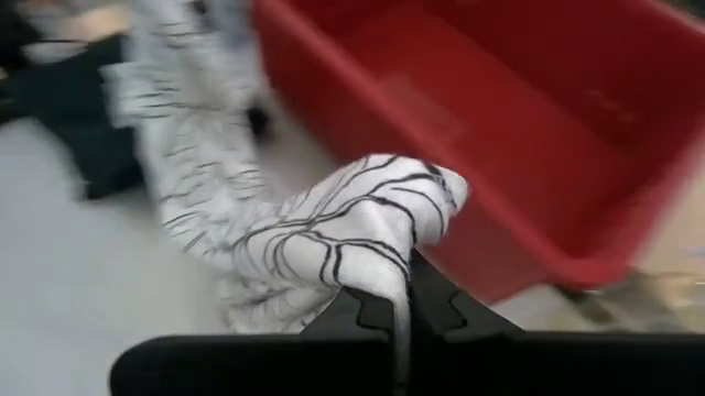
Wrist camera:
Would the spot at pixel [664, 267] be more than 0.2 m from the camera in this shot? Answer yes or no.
yes
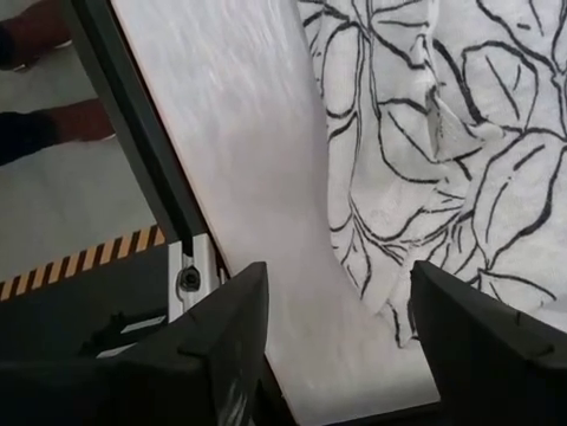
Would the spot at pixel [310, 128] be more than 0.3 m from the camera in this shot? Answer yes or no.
no
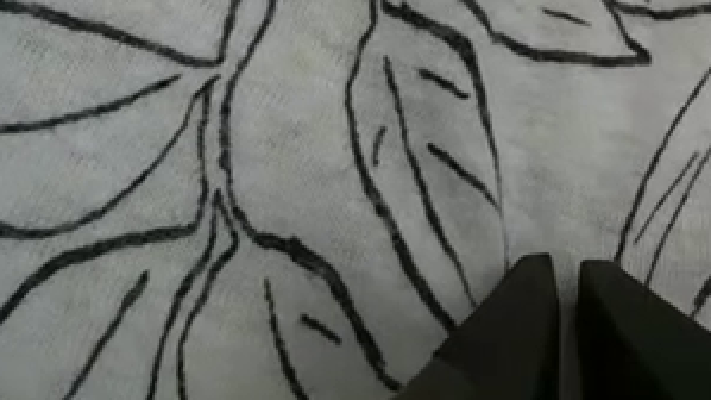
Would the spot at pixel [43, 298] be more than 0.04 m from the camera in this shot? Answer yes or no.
yes
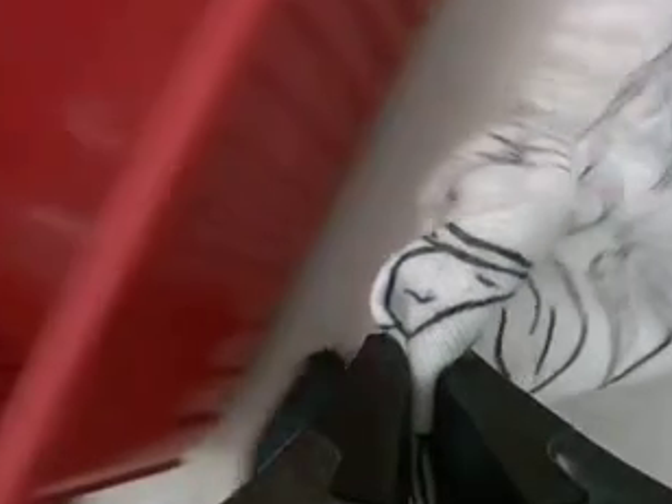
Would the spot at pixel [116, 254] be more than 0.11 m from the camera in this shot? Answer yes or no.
yes
